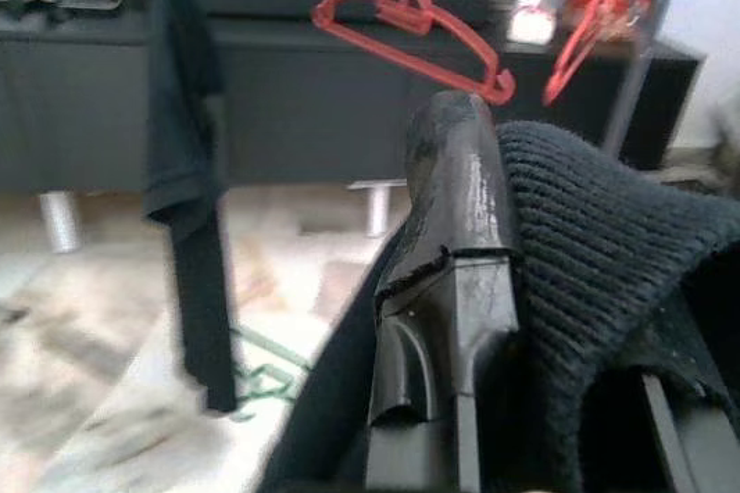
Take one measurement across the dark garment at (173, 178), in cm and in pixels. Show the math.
True span ≈ 8.0 cm
Edges: (147, 180), (217, 177)
Span in the image = sqrt((217 - 147)^2 + (180 - 177)^2) = 70 px
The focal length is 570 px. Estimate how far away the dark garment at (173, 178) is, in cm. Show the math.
Depth = focal length * true span / span in the image = 570 * 8.0 / 70 = 65.1 cm
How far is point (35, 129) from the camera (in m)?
1.083
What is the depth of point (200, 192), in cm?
68.2
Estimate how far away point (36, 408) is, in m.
0.969
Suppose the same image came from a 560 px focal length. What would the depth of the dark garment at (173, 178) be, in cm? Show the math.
Depth = focal length * true span / span in the image = 560 * 8.0 / 70 = 64.0 cm
